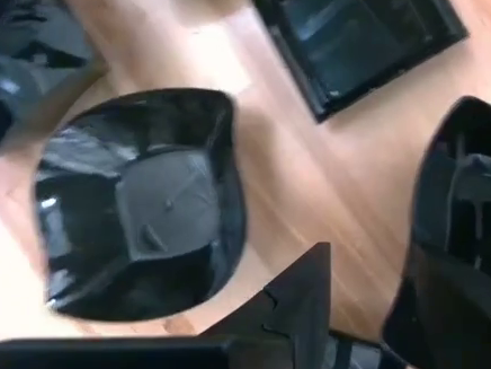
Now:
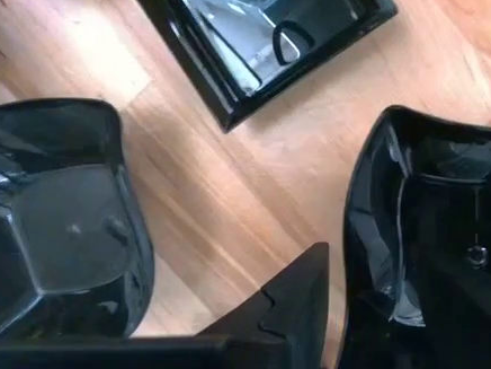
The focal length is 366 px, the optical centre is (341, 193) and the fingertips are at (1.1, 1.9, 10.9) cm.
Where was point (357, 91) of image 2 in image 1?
[425, 101]
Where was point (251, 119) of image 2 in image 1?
[335, 118]
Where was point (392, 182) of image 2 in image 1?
[451, 173]
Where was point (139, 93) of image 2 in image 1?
[239, 92]
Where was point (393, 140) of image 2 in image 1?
[461, 131]
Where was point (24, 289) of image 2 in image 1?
[121, 251]
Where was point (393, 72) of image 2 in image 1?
[456, 87]
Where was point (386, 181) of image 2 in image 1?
[447, 171]
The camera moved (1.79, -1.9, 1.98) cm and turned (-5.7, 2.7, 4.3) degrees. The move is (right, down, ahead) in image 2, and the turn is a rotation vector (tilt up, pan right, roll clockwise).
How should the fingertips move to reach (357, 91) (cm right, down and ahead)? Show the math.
Match in image 1: (425, 101)
Lens distortion: small
With the camera's turn undone = (425, 101) rotated by (5.7, -2.7, -4.3) degrees = (401, 57)
Shift in x = 401 - 357 = 44 px
Pixels from centre = 401 - 341 = 60 px
Depth = (focal length * move right - pixels from centre * move ahead) / shift = (366 * 1.79 - 60 * 1.98) / 44 = (655.14 - 118.8) / 44 = 536.34 / 44 = 12.2 cm
Right of the camera = (x - centre x) * depth / focal length = (357 - 341) * 12.2 / 366 = 0.5 cm
Down from the camera = (y - centre y) * depth / focal length = (91 - 193) * 12.2 / 366 = -3.4 cm
From the fingertips = (right, down, depth) - fingertips = (0.5, -3.4, 12.2) - (1.1, 1.9, 10.9) = (-0.6, -5.3, 1.3) cm
Would the fingertips close on that exact spot? no
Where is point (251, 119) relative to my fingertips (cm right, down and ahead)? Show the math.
Match in image 1: (335, 118)
Lens distortion: small
With the camera's turn undone = (335, 118) rotated by (5.7, -2.7, -4.3) degrees = (310, 80)
Shift in x = 310 - 251 = 59 px
Pixels from centre = 310 - 341 = -31 px
Depth = (focal length * move right - pixels from centre * move ahead) / shift = (366 * 1.79 - (-31) * 1.98) / 59 = (655.14 - (-61.38)) / 59 = 716.52 / 59 = 12.1 cm
Right of the camera = (x - centre x) * depth / focal length = (251 - 341) * 12.1 / 366 = -3.0 cm
Down from the camera = (y - centre y) * depth / focal length = (119 - 193) * 12.1 / 366 = -2.4 cm
From the fingertips = (right, down, depth) - fingertips = (-3.0, -2.4, 12.1) - (1.1, 1.9, 10.9) = (-4.1, -4.3, 1.2) cm
Would the fingertips close on that exact spot? no
